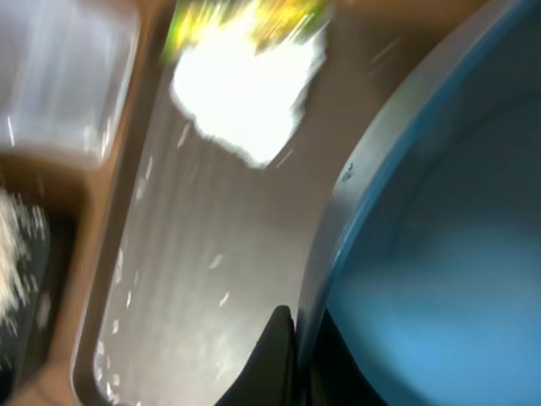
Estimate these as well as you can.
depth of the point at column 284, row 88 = 305 mm
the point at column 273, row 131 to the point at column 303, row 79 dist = 51 mm
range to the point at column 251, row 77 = 313 mm
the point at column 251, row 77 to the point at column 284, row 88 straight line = 31 mm
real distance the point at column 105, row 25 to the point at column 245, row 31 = 141 mm
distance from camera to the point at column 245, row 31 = 322 mm
